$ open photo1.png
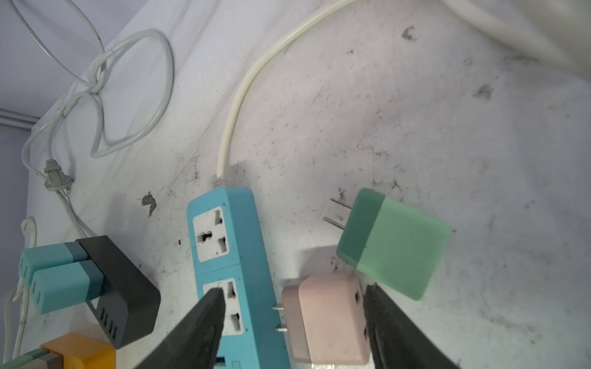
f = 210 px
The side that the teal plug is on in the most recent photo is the left.
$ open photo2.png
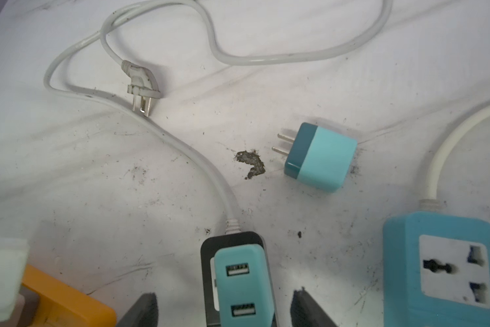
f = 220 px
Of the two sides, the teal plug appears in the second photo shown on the right.
